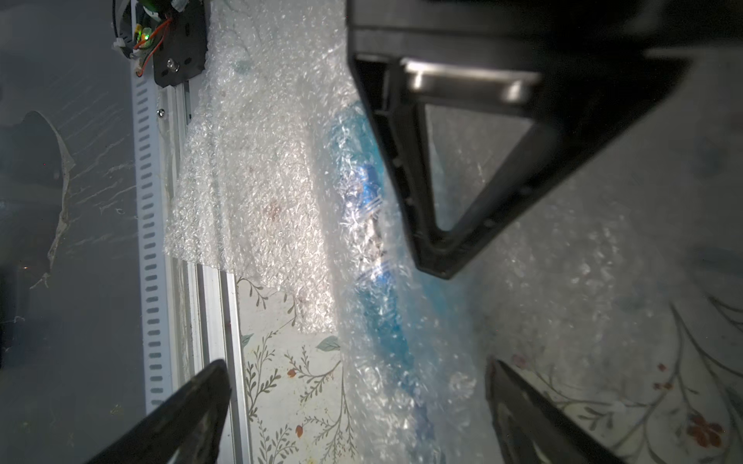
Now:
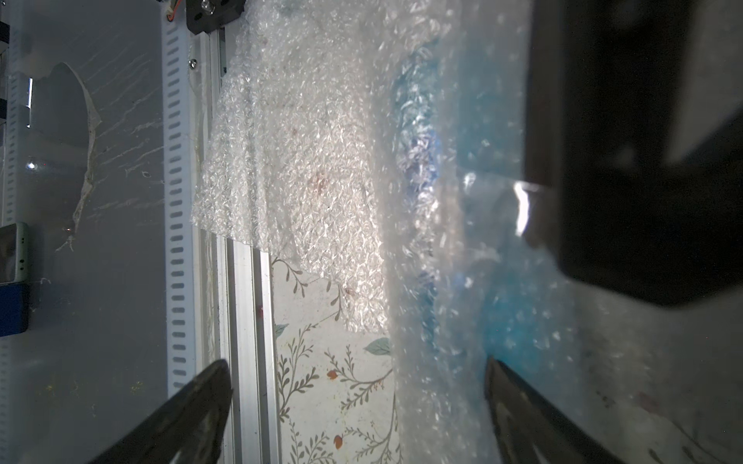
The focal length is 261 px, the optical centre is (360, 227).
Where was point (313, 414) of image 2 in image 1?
[277, 409]
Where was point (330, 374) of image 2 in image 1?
[290, 372]
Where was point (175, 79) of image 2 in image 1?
[145, 125]
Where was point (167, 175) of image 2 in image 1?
[140, 211]
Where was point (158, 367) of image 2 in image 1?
[136, 388]
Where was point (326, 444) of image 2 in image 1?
[289, 434]
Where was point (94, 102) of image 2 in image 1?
[68, 147]
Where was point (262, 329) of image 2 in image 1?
[231, 341]
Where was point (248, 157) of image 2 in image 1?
[212, 192]
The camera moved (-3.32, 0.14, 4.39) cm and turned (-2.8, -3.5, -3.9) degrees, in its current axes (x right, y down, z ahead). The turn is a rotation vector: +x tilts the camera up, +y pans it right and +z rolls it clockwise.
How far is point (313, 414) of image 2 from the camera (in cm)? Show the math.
Match in image 1: (277, 409)
Lens distortion: small, but non-square pixels can throw off triangulation
Depth by eye ≈ 20.1 cm
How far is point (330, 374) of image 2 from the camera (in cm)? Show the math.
Match in image 1: (290, 372)
Lens distortion: small, but non-square pixels can throw off triangulation
Depth by eye ≈ 19.7 cm
